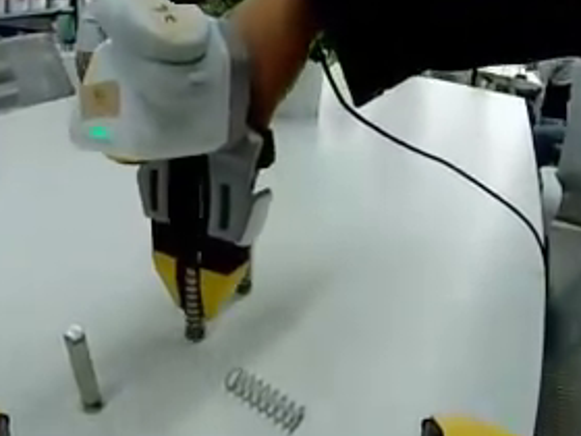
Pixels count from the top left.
From the viewpoint of this photo, the bare metal pin at (81, 368) is 21.0 cm away.
Pixel (162, 420) lies at roughly 22.8 cm from the camera.
The range from the camera to pixel (279, 154) is 69.0 cm.
